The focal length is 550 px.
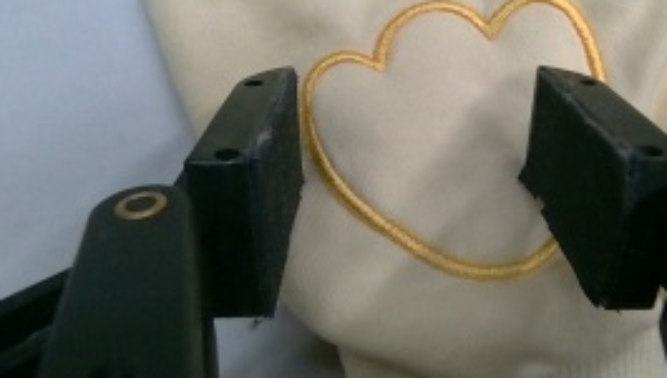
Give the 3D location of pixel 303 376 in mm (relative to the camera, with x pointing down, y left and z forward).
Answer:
(34, 5, 105)

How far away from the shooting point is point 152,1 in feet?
0.390

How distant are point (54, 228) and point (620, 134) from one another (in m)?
0.098

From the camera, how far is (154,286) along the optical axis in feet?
0.192

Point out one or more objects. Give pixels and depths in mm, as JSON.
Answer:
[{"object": "gold embroidered heart", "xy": [446, 162], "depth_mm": 102}]

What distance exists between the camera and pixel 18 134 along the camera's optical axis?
0.110 metres

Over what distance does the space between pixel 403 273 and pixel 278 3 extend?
0.059 metres

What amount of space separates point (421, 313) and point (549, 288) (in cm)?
2.4

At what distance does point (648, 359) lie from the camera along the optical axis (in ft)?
0.316

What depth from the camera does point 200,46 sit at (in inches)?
4.24

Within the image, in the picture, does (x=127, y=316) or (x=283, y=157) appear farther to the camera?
(x=283, y=157)

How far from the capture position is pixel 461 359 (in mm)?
93

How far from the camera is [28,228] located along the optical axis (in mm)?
106

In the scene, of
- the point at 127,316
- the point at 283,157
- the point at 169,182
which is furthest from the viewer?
the point at 169,182

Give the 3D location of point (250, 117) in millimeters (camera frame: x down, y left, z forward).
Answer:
(-11, 12, 82)

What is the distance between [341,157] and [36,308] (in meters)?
0.053

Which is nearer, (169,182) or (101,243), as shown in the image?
(101,243)

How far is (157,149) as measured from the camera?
0.367ft
